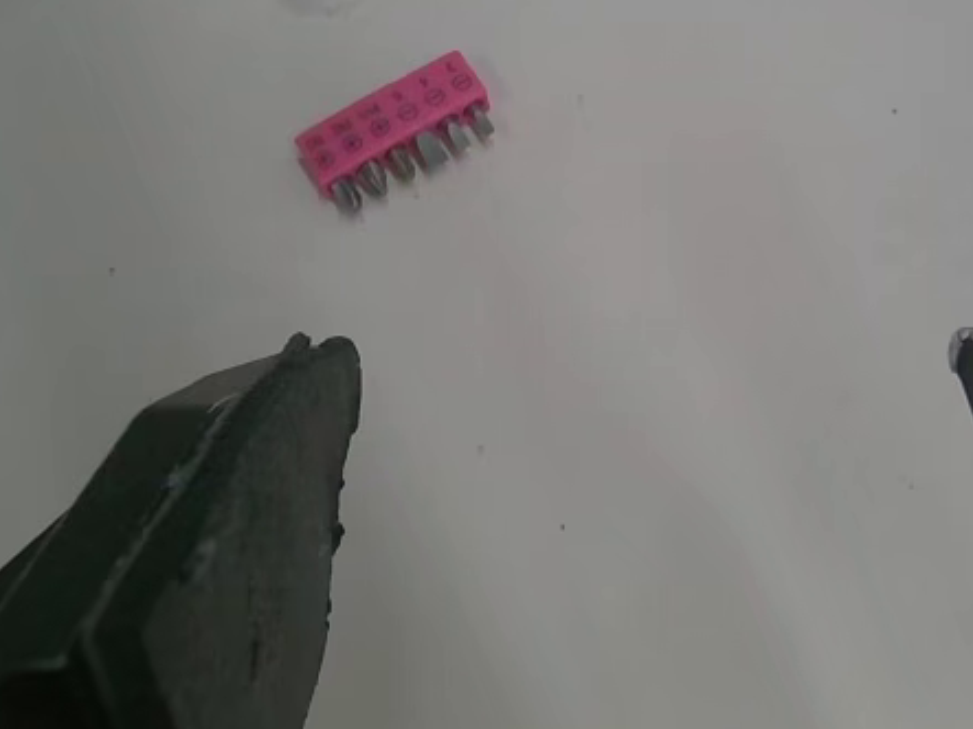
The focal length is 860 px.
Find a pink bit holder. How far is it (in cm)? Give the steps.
Pixel: (403, 130)
Endpoints: (313, 180), (484, 85)
Apparent span = √((484 − 313)² + (180 − 85)²) = 196 px
True span ≈ 4.5 cm
Distance from the camera = focal length × true span / apparent span = 860 × 4.5 / 196 = 19.7 cm
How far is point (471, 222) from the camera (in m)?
0.208
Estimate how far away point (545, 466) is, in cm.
18.0
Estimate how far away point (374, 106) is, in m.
0.203
